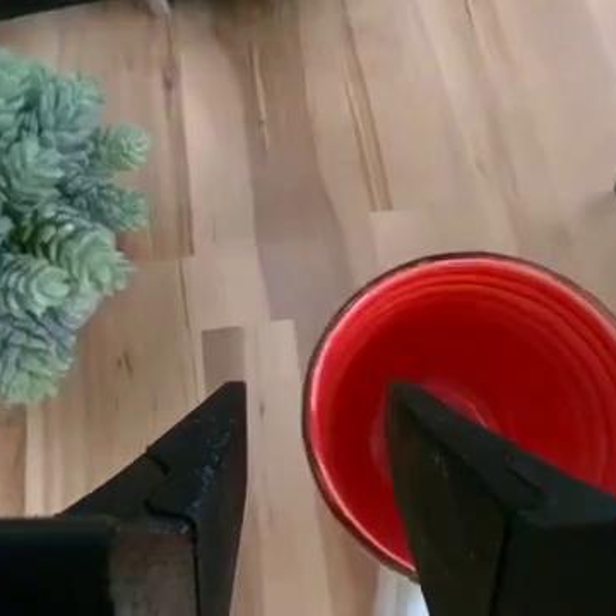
With pixel x increasing to the right, is the red mug's x-coordinate minus the image centre's x positive or negative? Positive.
If this photo were mirrored left to right, would the red mug end up on the left half? Yes.
